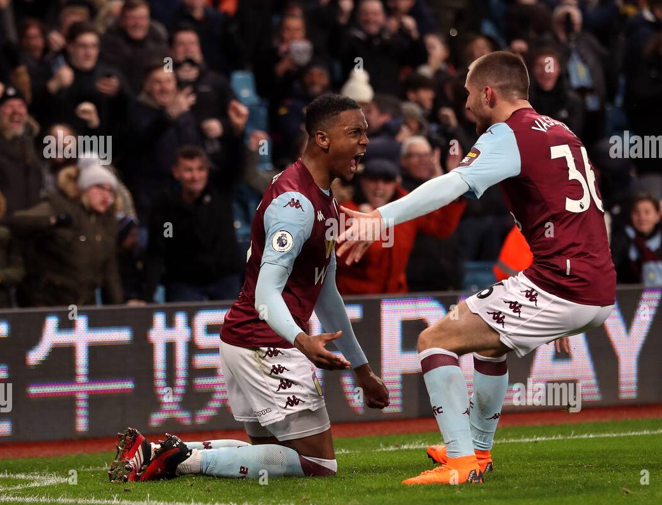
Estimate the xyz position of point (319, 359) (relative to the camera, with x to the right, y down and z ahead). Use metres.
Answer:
(-0.05, 0.48, 5.76)

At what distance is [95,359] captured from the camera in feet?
31.9

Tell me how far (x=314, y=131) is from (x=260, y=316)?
989 millimetres

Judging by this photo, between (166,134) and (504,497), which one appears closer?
(504,497)

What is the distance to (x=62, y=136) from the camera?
35.8 feet

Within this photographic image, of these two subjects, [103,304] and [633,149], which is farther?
[633,149]

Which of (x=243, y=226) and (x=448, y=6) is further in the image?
(x=448, y=6)

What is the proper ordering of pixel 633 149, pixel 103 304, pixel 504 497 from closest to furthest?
pixel 504 497 → pixel 103 304 → pixel 633 149

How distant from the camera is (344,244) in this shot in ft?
20.0

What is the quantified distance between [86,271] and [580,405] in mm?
4226

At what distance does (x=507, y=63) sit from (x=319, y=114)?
100cm

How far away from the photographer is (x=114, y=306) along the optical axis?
386 inches

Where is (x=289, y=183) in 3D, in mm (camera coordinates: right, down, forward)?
(-209, -349, 6497)

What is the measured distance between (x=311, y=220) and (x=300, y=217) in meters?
0.11

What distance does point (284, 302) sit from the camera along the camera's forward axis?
6.27 metres

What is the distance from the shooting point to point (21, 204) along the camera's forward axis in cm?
1077

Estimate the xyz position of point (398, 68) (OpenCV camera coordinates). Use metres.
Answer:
(0.70, -1.92, 13.52)

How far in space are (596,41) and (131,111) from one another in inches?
225

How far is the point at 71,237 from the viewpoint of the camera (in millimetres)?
10299

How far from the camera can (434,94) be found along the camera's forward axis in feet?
43.5

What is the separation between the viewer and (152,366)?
9864 millimetres

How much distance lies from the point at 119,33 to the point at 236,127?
1663 mm

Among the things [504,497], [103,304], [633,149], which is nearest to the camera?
[504,497]
